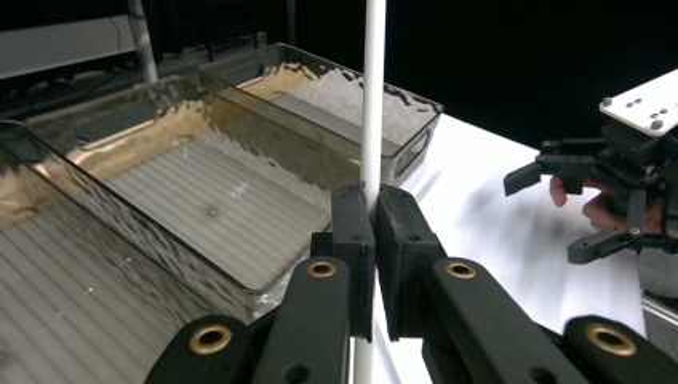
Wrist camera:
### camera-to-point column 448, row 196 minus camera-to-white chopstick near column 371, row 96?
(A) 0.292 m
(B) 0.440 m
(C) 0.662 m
(A) 0.292 m

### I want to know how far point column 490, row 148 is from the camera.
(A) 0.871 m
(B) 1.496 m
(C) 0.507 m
(C) 0.507 m

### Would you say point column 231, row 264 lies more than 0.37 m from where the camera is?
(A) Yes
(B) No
(B) No

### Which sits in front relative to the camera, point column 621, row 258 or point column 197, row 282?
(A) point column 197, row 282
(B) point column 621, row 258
(A) point column 197, row 282

